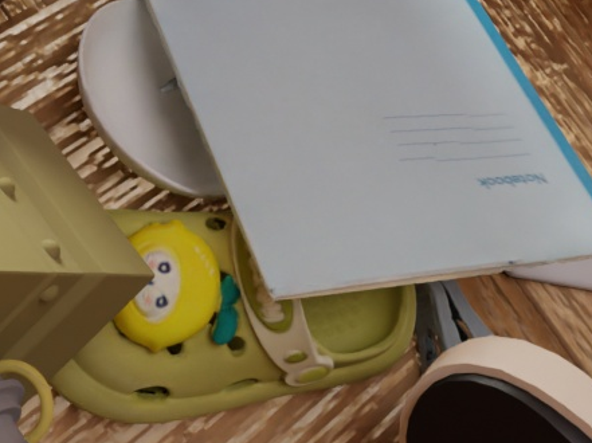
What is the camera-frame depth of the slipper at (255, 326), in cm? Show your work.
Opposite edges: (83, 347), (411, 347)
Physical size across the line of sight ≈ 13.8 cm
Apparent size = 411 − 83 = 328 px
Focal length ≈ 1230 px
Distance = focal length × physical size / apparent size = 1230 × 13.8 / 328 = 51.8 cm
